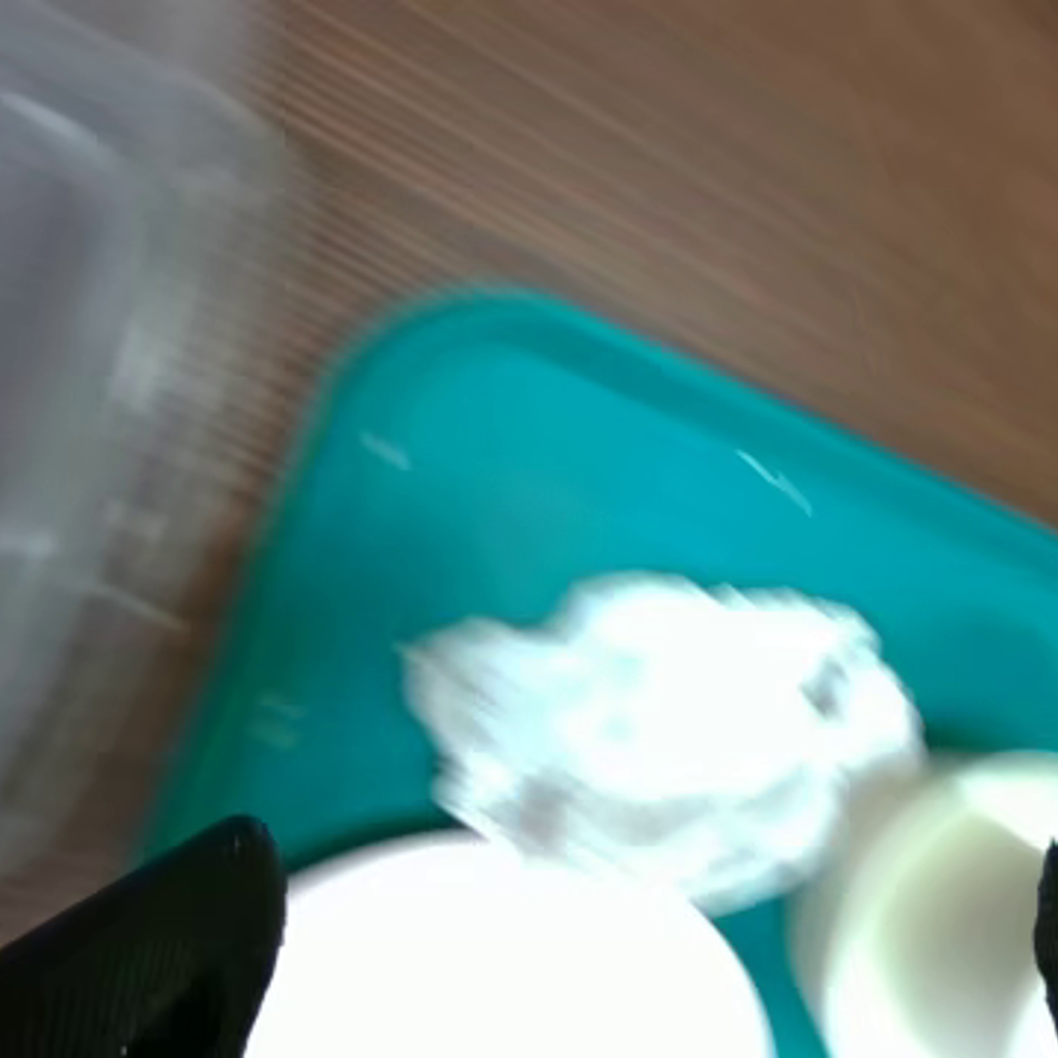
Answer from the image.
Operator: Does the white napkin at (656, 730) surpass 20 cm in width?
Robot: Nope.
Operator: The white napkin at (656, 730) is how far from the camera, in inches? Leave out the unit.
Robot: 10.3
